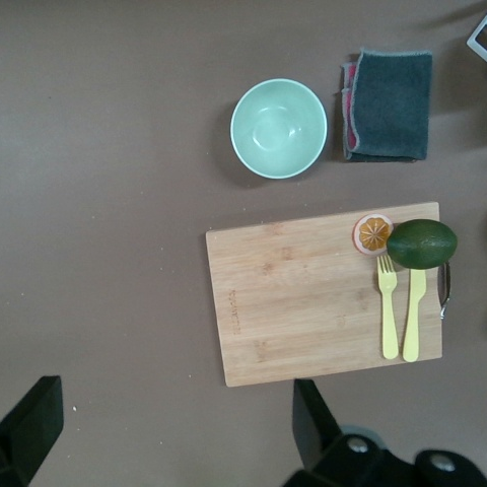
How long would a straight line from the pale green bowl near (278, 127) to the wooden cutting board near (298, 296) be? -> 238 mm
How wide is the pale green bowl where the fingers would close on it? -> 119 mm
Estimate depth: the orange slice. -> 546 mm
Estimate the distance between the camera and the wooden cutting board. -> 566 mm
